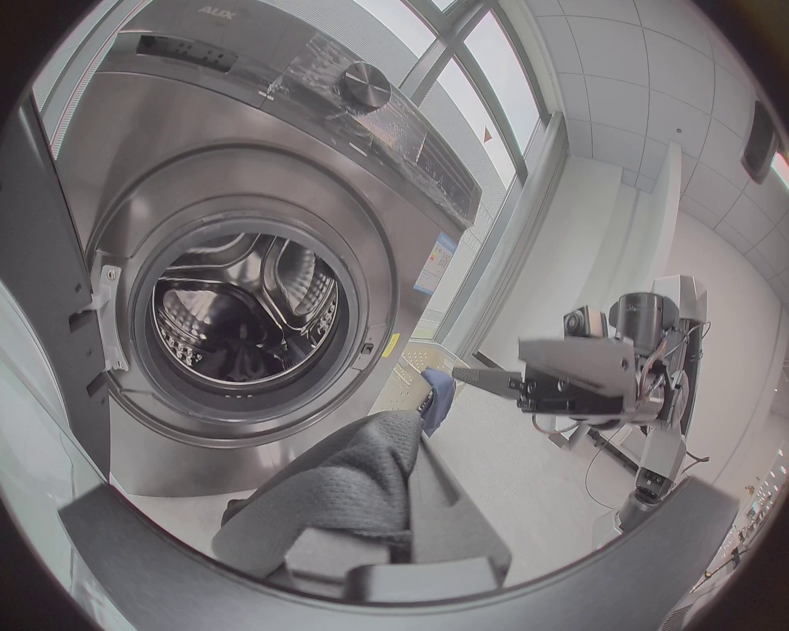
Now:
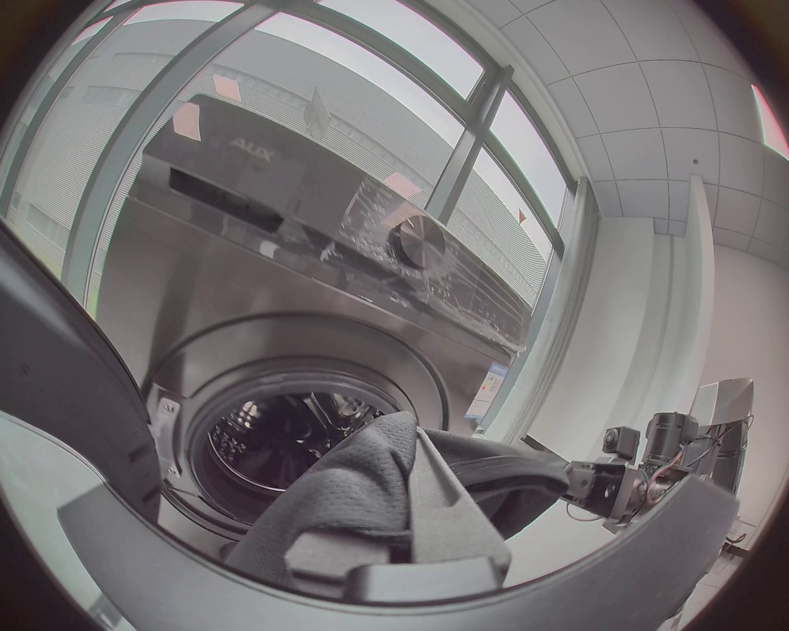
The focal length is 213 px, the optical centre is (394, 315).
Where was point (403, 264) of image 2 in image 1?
[347, 102]
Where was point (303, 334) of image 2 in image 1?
[245, 168]
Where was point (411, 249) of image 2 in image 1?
[356, 88]
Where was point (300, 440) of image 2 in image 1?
[257, 345]
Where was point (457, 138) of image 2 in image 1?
[426, 47]
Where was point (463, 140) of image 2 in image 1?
[432, 49]
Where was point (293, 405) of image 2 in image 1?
[247, 306]
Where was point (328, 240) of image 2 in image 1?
[276, 74]
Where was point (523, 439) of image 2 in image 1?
[475, 355]
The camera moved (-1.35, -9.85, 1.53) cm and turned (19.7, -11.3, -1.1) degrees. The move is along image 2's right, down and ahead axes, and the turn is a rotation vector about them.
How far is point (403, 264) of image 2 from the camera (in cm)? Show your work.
In image 1: (347, 102)
Lens distortion: too large to triangulate
Depth by eye ≈ 21.4 cm
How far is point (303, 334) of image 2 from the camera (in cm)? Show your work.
In image 1: (245, 168)
Lens distortion: too large to triangulate
Depth by eye ≈ 20.2 cm
